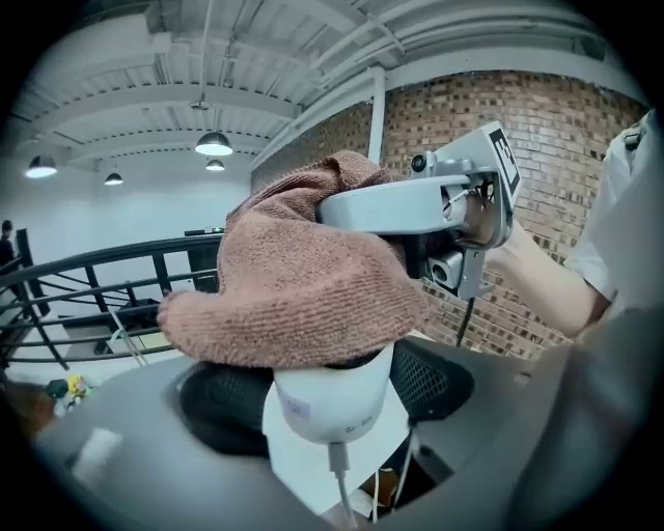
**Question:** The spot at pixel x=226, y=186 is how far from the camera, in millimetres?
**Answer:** 4534

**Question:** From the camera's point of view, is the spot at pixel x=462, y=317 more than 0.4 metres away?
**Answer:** Yes.

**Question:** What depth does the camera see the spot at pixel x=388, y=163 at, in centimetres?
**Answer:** 115.0

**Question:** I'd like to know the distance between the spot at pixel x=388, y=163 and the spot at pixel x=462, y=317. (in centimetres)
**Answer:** 133.4

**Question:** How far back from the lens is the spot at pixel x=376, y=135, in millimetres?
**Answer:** 1015

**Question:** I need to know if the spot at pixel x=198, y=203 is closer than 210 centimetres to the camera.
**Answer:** No.

